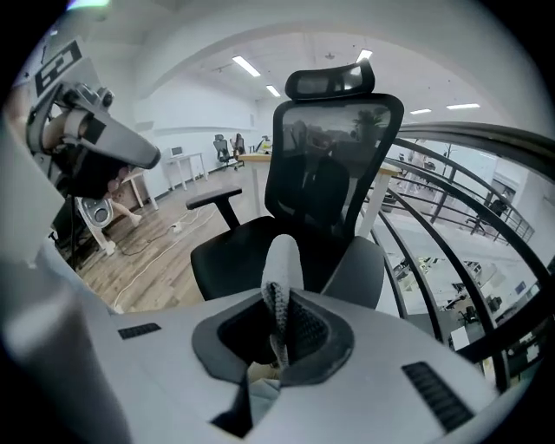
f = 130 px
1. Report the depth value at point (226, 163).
396.6 centimeters.
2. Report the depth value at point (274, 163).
56.9 centimeters.
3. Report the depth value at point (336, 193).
42.1 centimeters.
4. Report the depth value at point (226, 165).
405.7 centimeters.
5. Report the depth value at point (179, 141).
240.2 centimeters.
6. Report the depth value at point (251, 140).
532.1 centimeters.
